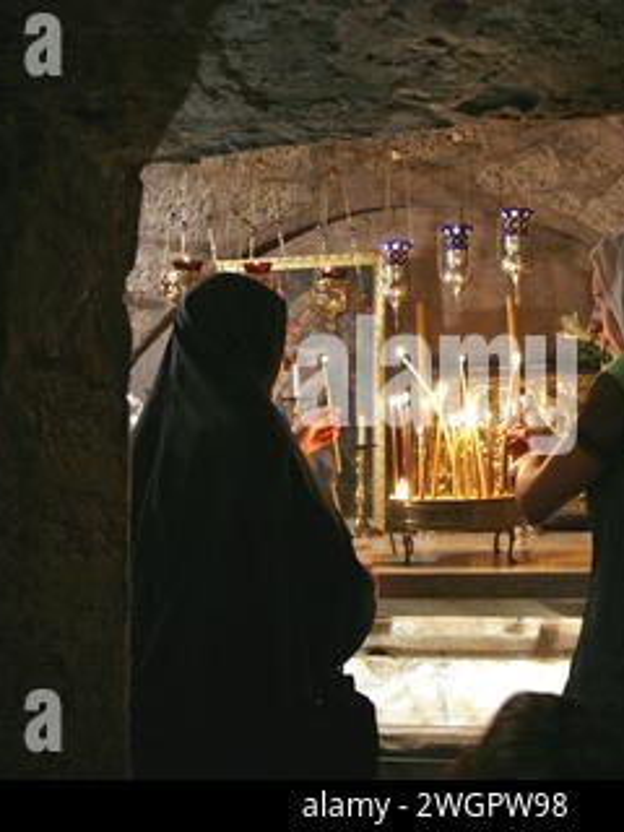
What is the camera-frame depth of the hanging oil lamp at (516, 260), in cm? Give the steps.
Opposite edges: (525, 207), (516, 301)
True size parallel to the image plane ~ 35.7 cm
Size in pixels = sqrt((525 - 516)**2 + (301 - 207)**2) = 94 px
Focal length ~ 950 px
Depth = focal length * true size / size in pixels = 950 * 35.7 / 94 = 360.8 cm
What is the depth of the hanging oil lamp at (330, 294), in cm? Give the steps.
Opposite edges: (333, 266), (329, 330)
True size parallel to the image plane ~ 24.9 cm
Size in pixels = sqrt((333 - 329)**2 + (330 - 266)**2) = 64 px
Depth = focal length * true size / size in pixels = 950 * 24.9 / 64 = 369.6 cm
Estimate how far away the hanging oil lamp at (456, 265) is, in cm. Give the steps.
Opposite edges: (456, 221), (455, 298)
True size parallel to the image plane ~ 29.4 cm
Size in pixels = sqrt((456 - 455)**2 + (298 - 221)**2) = 77 px
Depth = focal length * true size / size in pixels = 950 * 29.4 / 77 = 362.7 cm
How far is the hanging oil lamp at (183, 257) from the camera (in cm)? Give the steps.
Opposite edges: (189, 222), (169, 304)
True size parallel to the image plane ~ 33.3 cm
Size in pixels = sqrt((189 - 169)**2 + (304 - 222)**2) = 84 px
Depth = focal length * true size / size in pixels = 950 * 33.3 / 84 = 376.6 cm
